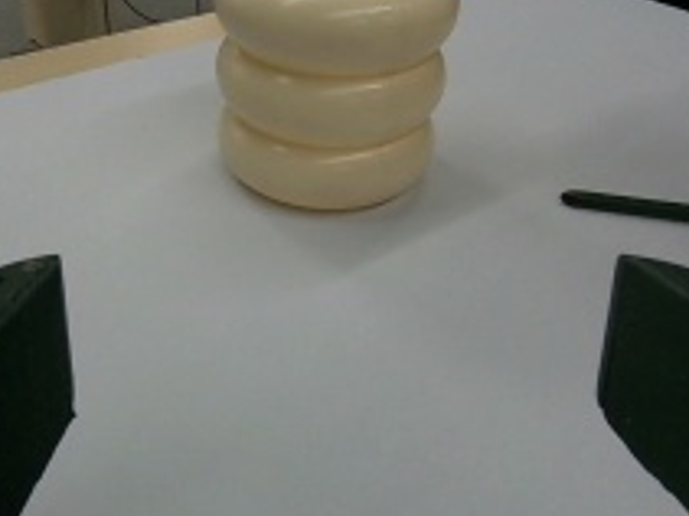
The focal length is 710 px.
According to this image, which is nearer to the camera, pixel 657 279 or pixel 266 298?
pixel 657 279

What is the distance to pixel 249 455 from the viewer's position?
8.41 inches

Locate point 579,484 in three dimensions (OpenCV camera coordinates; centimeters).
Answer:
(6.9, 6.7, 21.8)

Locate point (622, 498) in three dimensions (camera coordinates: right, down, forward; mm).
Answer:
(81, 70, 217)

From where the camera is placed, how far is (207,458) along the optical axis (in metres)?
0.21

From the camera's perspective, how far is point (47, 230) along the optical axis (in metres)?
0.29

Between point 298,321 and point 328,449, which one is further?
point 298,321

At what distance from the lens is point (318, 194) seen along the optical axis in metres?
0.30

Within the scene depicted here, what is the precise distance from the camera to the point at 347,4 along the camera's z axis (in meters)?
0.26

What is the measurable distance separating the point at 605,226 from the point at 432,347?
121mm

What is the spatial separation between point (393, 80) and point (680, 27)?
0.37 meters

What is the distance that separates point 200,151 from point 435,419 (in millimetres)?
191

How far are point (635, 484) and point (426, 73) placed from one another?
0.17 meters

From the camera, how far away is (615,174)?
0.37 metres

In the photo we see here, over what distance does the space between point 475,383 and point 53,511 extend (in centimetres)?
13.9

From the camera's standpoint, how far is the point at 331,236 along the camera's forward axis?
1.003ft

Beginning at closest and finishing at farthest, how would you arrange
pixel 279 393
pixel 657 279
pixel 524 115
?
pixel 657 279
pixel 279 393
pixel 524 115

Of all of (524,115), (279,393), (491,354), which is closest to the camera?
(279,393)

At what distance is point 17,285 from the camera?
8.3 centimetres

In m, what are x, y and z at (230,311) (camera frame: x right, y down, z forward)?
(-0.043, 0.020, 0.263)

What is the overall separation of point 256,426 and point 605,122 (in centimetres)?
29.1

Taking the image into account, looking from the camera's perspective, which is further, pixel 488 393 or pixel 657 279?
pixel 488 393

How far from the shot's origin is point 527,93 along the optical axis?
440 mm
